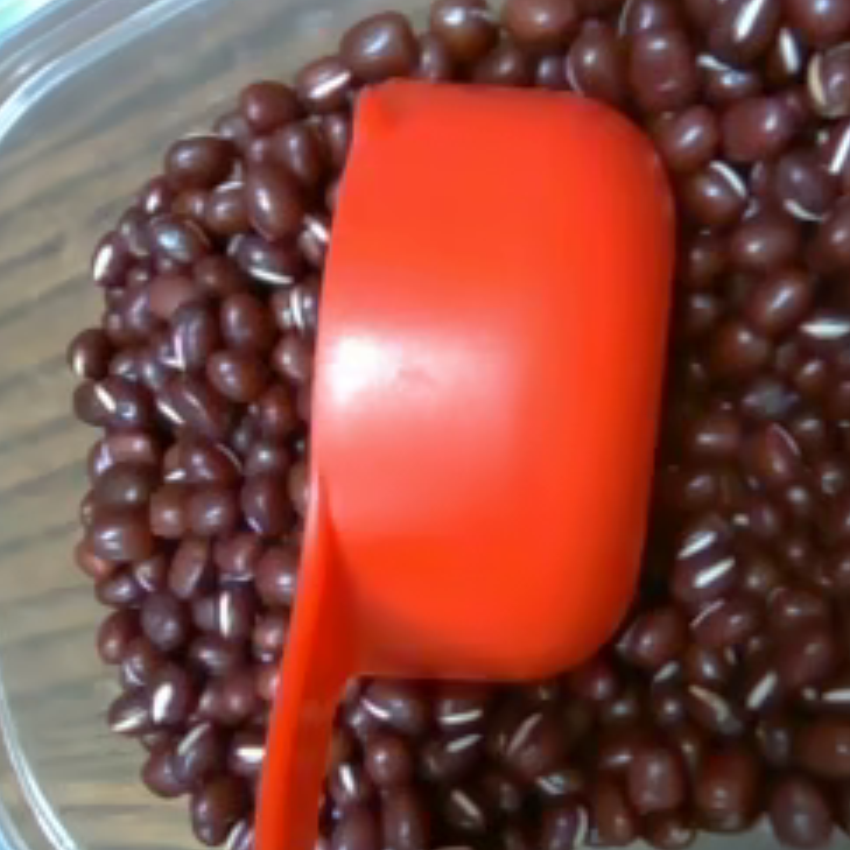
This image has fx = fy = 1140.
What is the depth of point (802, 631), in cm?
11.1
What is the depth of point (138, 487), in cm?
13.6
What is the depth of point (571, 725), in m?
0.119
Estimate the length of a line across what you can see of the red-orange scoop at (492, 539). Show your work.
True size ≈ 3.2 cm
Edge pixels: (309, 517), (638, 558)
Size in pixels = √((638 − 309)² + (558 − 517)²) = 332 px
